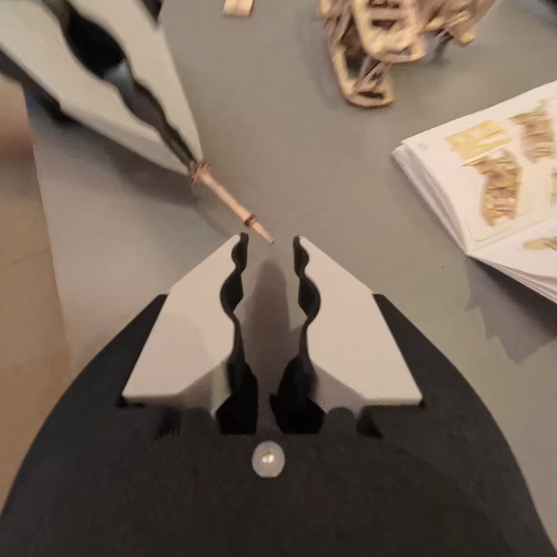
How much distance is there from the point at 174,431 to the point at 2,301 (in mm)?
220

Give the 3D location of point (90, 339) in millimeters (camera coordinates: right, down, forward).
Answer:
(-109, 35, 161)

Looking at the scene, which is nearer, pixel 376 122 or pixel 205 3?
pixel 376 122

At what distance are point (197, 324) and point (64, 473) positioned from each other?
0.041 m

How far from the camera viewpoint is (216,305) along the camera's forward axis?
0.294 ft

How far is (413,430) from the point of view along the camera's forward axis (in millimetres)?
59

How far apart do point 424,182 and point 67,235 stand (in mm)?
244

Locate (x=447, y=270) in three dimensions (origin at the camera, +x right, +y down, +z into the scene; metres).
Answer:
(0.108, -0.006, 0.179)

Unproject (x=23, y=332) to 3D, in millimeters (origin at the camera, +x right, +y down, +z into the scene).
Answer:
(-176, 36, 191)

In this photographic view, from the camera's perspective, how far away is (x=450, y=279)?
17.8 cm

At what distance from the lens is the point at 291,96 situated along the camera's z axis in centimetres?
21.8

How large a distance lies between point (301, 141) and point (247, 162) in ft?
0.148

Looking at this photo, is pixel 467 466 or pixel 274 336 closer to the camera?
pixel 467 466

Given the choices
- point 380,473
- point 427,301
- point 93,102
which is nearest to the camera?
point 380,473

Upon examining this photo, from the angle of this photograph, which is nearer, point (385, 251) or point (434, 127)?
point (385, 251)

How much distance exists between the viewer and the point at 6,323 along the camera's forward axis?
0.628ft

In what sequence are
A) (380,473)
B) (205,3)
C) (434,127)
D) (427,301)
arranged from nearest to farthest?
(380,473) < (427,301) < (434,127) < (205,3)

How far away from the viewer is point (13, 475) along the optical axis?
167mm

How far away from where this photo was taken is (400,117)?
0.214m

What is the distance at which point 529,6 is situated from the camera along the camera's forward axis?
0.842 feet

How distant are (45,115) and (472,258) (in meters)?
0.326

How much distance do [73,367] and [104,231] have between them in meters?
0.084

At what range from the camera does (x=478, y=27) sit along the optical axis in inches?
9.70
